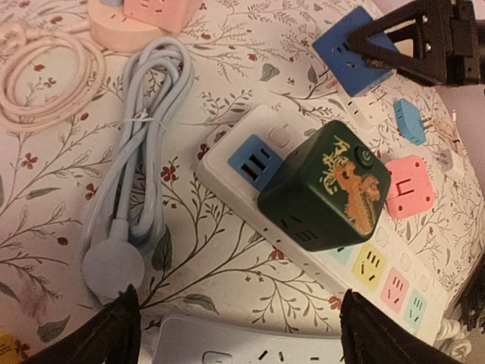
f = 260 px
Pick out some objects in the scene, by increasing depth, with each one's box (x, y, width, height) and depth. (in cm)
dark green cube adapter: [257, 121, 133, 131], 12.0 cm
white power strip: [153, 315, 190, 49], 12.9 cm
light blue cable: [82, 37, 112, 217], 17.4 cm
pink plug adapter: [88, 0, 79, 53], 18.1 cm
yellow object: [352, 242, 34, 49], 18.5 cm
blue plug: [313, 7, 86, 90], 18.6 cm
white power strip: [196, 106, 251, 238], 18.9 cm
pink cube: [386, 155, 49, 64], 23.7 cm
blue plug: [394, 99, 33, 47], 30.4 cm

